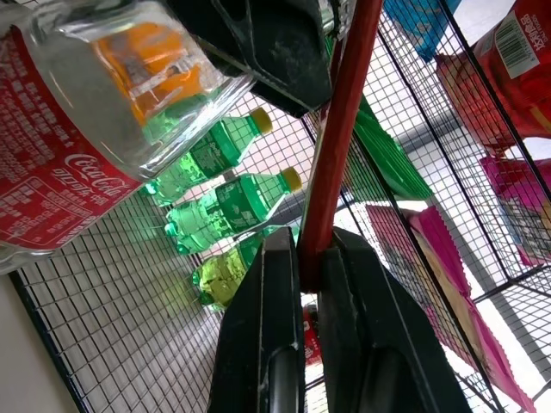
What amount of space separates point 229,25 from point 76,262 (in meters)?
0.189

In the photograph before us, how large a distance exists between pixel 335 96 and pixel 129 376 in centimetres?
19.0

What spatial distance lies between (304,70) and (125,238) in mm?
241

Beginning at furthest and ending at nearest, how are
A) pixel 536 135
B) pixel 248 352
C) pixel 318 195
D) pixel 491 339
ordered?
pixel 536 135 → pixel 491 339 → pixel 318 195 → pixel 248 352

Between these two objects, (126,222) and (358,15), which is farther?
(126,222)

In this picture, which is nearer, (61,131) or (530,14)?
(61,131)

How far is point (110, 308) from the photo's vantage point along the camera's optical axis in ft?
0.691

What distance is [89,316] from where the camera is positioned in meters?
0.188

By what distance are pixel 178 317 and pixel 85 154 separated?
0.768 feet

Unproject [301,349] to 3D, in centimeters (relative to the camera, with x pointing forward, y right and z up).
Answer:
(6.2, 0.6, -2.7)

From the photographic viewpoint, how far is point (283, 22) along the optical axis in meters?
0.070

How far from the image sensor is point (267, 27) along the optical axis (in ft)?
0.223

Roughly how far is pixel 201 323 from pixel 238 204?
0.419 feet

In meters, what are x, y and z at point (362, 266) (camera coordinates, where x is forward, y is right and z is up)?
(0.074, 0.020, -0.013)

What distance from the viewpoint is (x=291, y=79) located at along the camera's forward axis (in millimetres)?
76

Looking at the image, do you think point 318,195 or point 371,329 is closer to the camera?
point 371,329

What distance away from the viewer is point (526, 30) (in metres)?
0.273

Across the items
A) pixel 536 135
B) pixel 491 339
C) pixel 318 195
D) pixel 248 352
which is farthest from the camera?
pixel 536 135

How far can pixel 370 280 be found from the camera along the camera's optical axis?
71mm

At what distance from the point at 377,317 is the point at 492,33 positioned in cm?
35.8

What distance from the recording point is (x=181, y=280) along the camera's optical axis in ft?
1.115

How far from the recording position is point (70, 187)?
91 mm

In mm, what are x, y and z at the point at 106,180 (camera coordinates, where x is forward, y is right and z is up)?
(94, -46, 7)
